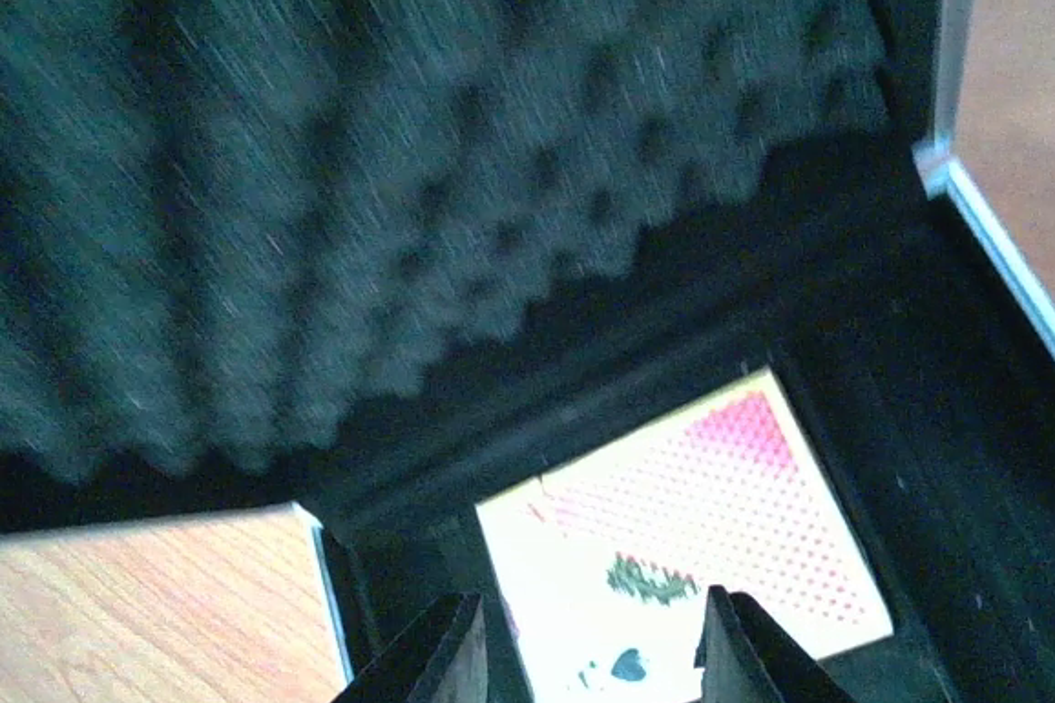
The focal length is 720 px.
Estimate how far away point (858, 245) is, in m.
0.161
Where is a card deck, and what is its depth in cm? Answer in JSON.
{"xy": [703, 523], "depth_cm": 17.8}
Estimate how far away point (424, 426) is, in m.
0.194
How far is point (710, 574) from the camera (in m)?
0.176
